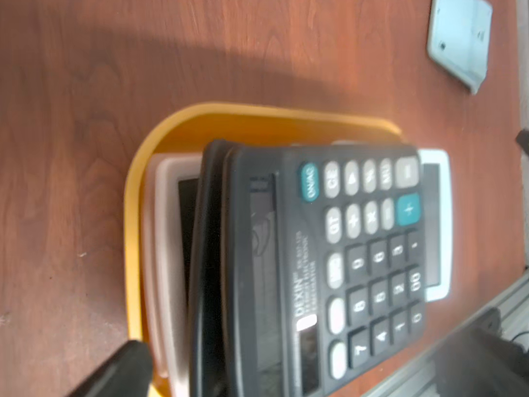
the calculator at <324, 221> forward distance from tips along the gripper's pointing direction:
68 millimetres
the calculator at <324, 221> horizontal side vs hand:
Right
